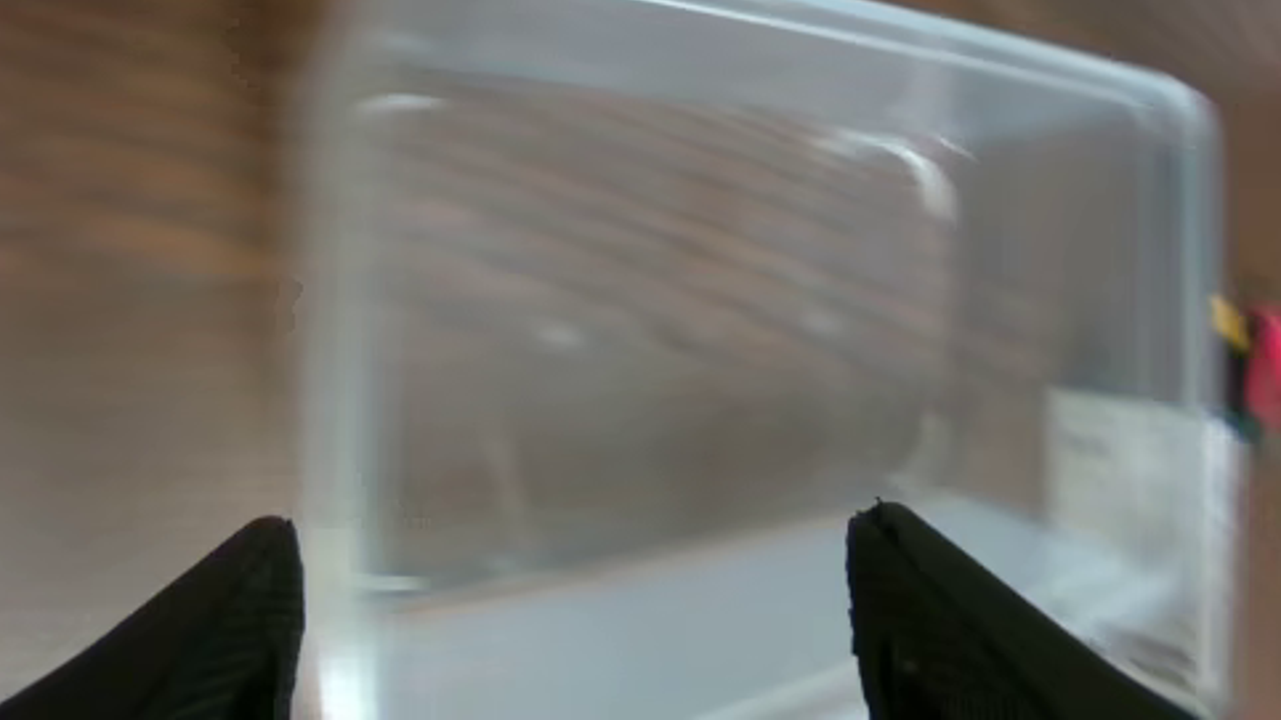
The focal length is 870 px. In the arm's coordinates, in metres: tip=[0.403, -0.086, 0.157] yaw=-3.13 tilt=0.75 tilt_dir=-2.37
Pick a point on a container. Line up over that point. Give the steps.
Container: at (756, 237)
Where the gripper would land: (258, 379)
Gap right in the picture: about 0.183 m
Gap up in the picture: about 0.043 m
Picture right, in the arm's axes = (cos(yaw), sin(yaw)) = (cos(-3.13), sin(-3.13)) = (-1.000, -0.012)
Picture up, in the arm's axes = (-sin(yaw), cos(yaw)) = (0.012, -1.000)
Move = gap right * picture right + gap up * picture up = 0.183 * (-1.000, -0.012) + 0.043 * (0.012, -1.000) = (-0.182, -0.045) m
Target = tip + move = (0.403, -0.086) + (-0.182, -0.045) = (0.221, -0.131) m
Length of the move = sqrt((-0.182)^2 + (-0.045)^2) = 0.187 m
Lined up before the move (within 0.02 m)? 0.187 >= 0.02, so no
